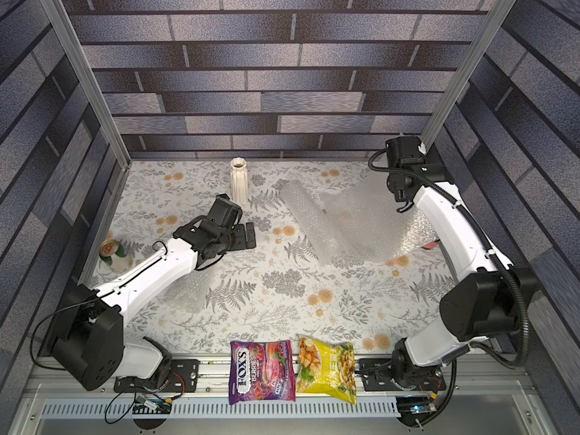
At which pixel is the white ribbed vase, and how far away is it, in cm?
(239, 183), 101.4 cm
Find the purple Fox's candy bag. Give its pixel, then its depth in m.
(259, 369), 0.739 m
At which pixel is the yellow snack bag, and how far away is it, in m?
(323, 367), 0.736 m
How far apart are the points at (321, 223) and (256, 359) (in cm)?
42.4
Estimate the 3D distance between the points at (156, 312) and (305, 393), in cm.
44.6
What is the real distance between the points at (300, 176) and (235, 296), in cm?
52.7
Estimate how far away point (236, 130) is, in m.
1.169
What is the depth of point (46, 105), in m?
0.806
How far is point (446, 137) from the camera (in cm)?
108.1
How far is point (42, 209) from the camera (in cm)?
79.0
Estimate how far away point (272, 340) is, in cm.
81.3
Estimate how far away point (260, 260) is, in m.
0.963
